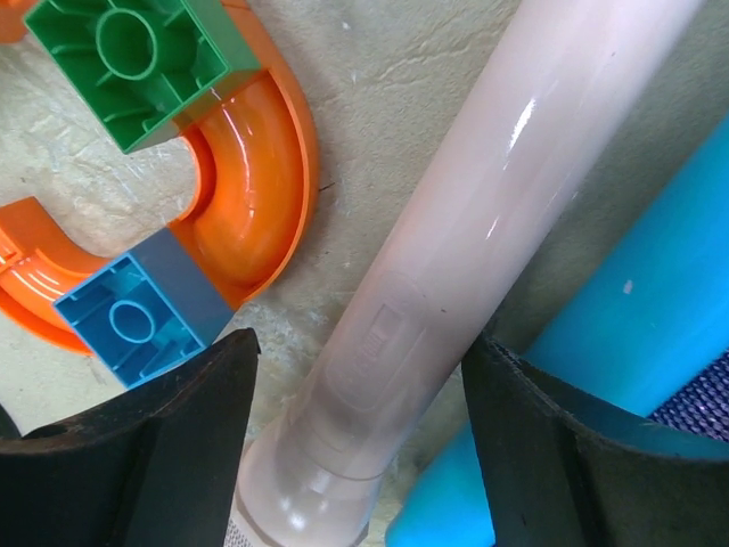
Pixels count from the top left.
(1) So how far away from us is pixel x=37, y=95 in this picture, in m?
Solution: 0.14 m
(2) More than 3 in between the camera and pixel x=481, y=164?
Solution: Yes
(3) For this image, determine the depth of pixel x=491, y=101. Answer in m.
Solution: 0.10 m
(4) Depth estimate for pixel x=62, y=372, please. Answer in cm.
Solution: 19 cm
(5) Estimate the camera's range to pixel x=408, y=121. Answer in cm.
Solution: 13 cm
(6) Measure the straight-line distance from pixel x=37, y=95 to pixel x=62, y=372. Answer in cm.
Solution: 10 cm
